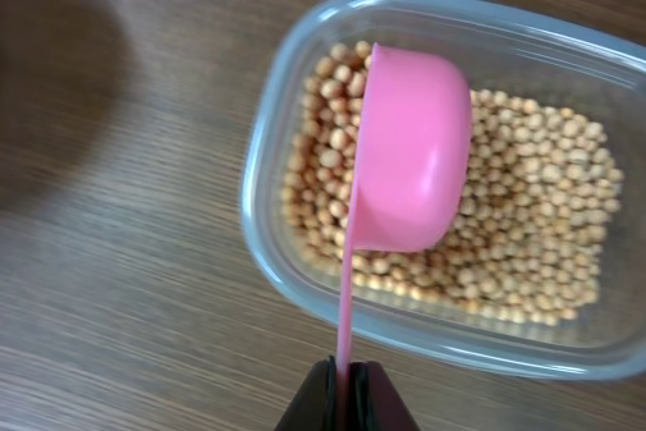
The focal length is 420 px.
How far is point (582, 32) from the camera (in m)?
0.142
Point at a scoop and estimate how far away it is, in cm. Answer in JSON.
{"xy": [417, 109], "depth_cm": 12.0}
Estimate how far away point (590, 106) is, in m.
0.165
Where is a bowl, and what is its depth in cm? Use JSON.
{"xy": [522, 53], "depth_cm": 14.9}
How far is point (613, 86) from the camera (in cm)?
15.1
